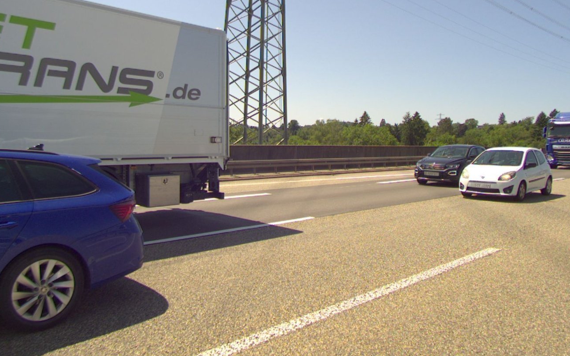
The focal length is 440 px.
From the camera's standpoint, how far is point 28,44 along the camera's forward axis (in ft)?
19.3

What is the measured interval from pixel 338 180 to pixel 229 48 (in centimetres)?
1100

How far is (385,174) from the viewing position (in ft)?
72.5

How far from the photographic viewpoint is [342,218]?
9.15 metres

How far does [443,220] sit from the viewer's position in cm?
915

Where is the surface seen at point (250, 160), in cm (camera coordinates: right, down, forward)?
(-152, -75, 1922)

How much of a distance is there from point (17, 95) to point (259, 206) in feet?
19.6

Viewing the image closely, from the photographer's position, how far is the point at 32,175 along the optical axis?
11.6 feet

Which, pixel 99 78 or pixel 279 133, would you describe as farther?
pixel 279 133

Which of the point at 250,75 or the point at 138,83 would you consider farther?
the point at 250,75

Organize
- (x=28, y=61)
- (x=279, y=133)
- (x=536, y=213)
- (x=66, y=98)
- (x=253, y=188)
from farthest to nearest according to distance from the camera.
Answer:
(x=279, y=133) > (x=253, y=188) > (x=536, y=213) > (x=66, y=98) > (x=28, y=61)

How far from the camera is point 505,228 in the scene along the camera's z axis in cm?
832

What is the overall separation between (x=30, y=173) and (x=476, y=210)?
31.8ft

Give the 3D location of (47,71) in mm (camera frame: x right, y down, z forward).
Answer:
(-3493, -1505, 6083)

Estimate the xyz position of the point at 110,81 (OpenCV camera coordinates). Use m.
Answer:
(-2.82, -1.50, 6.78)

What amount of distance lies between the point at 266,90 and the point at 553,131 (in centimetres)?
3236

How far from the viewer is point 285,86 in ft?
175

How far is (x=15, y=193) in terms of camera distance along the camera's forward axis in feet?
11.3

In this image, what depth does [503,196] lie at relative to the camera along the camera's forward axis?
13.3 meters

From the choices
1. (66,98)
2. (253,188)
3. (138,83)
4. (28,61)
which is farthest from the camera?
(253,188)

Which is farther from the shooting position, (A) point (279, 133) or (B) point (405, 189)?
(A) point (279, 133)

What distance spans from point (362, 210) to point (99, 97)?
20.7 ft

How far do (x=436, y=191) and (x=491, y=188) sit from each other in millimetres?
1979
